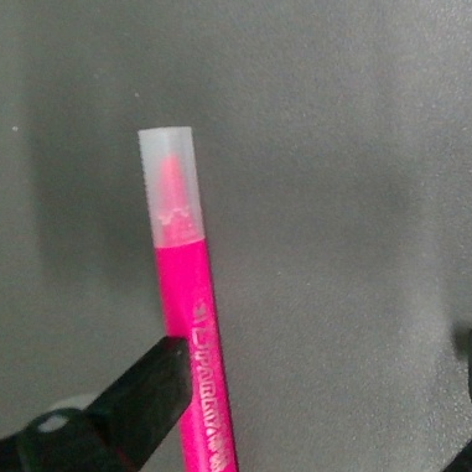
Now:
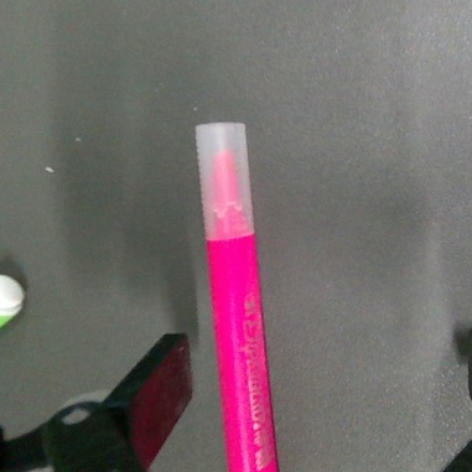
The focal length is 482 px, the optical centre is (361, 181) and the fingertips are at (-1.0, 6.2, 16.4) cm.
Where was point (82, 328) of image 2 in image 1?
[56, 328]
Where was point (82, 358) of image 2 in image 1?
[57, 359]
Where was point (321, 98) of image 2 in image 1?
[304, 91]
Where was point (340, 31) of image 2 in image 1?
[322, 25]
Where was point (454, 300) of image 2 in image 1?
[448, 298]
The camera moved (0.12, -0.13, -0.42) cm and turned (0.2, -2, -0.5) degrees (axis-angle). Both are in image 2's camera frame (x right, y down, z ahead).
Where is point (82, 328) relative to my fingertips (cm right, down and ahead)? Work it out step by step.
In image 1: (56, 328)
Lens distortion: small
Without the rotation = (56, 328) rotated by (-0.2, 2, 0.5) degrees = (78, 324)
Shift in x = 78 - 82 = -4 px, too small to triangulate
Depth ~ 16.4 cm
Right of the camera = (x - centre x) * depth / focal length = (82 - 361) * 16.4 / 482 = -9.5 cm
Down from the camera = (y - centre y) * depth / focal length = (328 - 181) * 16.4 / 482 = 5.0 cm
From the fingertips = (right, down, depth) - fingertips = (-9.5, 5.0, 16.4) - (-1.0, 6.2, 16.4) = (-8.5, -1.2, 0.0) cm
Would the fingertips close on that exact spot? no
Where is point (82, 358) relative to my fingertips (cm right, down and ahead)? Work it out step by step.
In image 1: (57, 359)
Lens distortion: small
Without the rotation = (57, 359) rotated by (-0.2, 2, 0.5) degrees = (78, 355)
Shift in x = 78 - 82 = -4 px, too small to triangulate
Depth ~ 16.5 cm
Right of the camera ~ -9.7 cm
Down from the camera ~ 6.2 cm
From the fingertips = (right, down, depth) - fingertips = (-9.7, 6.2, 16.5) - (-1.0, 6.2, 16.4) = (-8.7, 0.0, 0.1) cm
Would the fingertips close on that exact spot? no
